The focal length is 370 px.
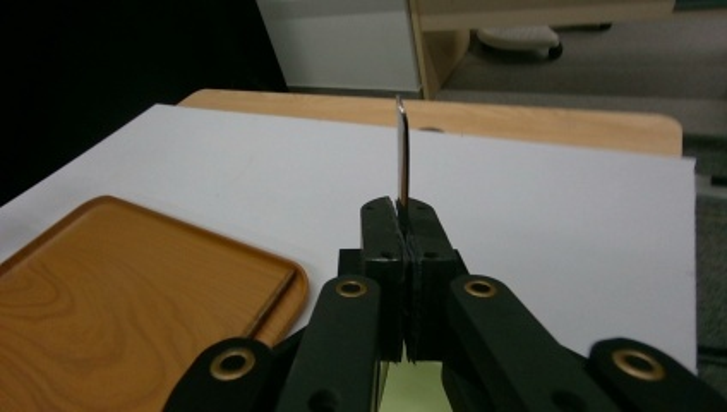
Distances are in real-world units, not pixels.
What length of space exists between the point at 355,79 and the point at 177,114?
116.2cm

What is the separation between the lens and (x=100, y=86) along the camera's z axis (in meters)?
1.064

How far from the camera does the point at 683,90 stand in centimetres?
129.8

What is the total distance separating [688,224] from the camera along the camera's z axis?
0.873 ft

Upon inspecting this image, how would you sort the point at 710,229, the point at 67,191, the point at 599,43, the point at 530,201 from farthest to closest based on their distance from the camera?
the point at 599,43
the point at 710,229
the point at 67,191
the point at 530,201

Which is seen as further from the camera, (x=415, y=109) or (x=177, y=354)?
(x=415, y=109)

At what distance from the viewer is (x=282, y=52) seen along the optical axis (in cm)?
178.7

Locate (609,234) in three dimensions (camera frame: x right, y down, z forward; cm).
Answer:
(18.3, 2.1, 27.5)

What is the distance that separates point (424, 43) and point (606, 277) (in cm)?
140.7

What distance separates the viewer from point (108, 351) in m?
0.306

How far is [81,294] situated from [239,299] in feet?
0.601

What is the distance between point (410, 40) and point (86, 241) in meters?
1.325

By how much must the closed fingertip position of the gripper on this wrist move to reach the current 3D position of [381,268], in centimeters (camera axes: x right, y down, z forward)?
(-0.5, 0.7, -3.3)

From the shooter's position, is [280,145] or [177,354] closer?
[177,354]

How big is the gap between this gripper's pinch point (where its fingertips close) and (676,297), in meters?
0.229

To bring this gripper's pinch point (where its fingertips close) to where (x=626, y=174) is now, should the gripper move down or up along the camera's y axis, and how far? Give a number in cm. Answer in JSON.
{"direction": "up", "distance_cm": 3.3}

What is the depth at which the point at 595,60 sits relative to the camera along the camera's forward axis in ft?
5.089

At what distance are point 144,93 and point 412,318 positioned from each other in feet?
4.442

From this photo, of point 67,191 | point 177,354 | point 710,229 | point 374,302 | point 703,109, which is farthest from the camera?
point 703,109

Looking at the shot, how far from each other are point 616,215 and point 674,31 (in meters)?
1.868

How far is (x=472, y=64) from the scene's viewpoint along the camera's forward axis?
1786 mm

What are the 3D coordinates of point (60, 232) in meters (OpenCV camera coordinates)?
(-0.372, 0.033, 0.455)

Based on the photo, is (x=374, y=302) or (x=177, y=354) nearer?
(x=374, y=302)

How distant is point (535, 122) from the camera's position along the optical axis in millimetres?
423

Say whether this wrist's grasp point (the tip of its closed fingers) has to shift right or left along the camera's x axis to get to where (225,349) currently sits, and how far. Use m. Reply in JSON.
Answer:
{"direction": "left", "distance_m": 0.030}

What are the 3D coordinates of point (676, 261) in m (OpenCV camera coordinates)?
(0.211, 0.038, 0.248)

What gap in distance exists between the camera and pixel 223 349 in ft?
0.192
